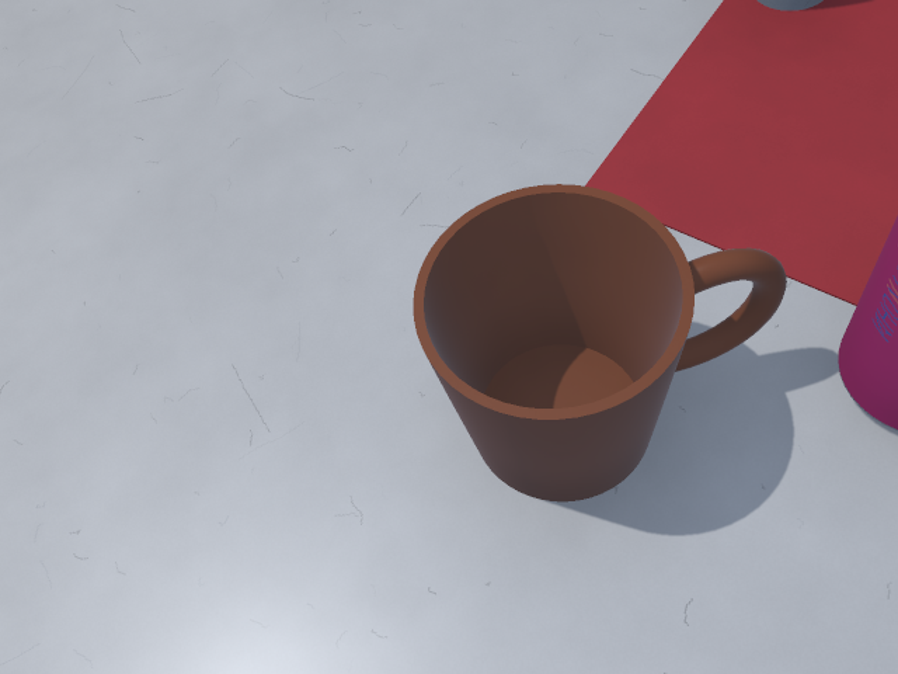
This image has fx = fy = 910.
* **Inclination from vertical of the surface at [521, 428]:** 5 deg
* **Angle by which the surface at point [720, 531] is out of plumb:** 90 deg
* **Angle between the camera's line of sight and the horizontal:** 59 deg
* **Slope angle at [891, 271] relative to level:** 90 deg
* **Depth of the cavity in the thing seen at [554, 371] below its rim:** 8 cm
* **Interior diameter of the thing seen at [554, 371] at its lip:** 7 cm
